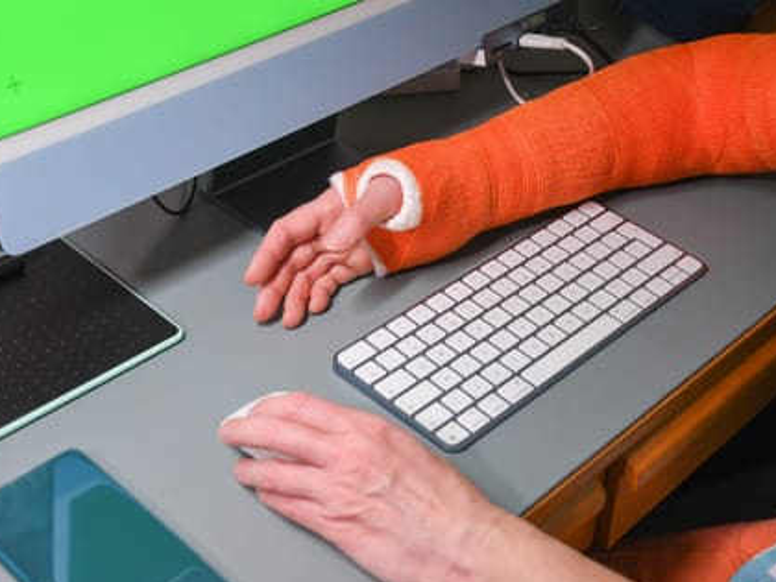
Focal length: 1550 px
Prompt: In terms of distance from the camera, does the monitor stand at pixel column 279, row 174 exceed the spacebar key at pixel column 569, row 350?
Response: Yes

Prompt: In this picture, how far from the camera is the white wireless keyboard at pixel column 516, row 324 (meters)?
Response: 1.20 metres

Prompt: How far does the camera sit from point column 237, row 300 (meters)?
Response: 1.24 metres

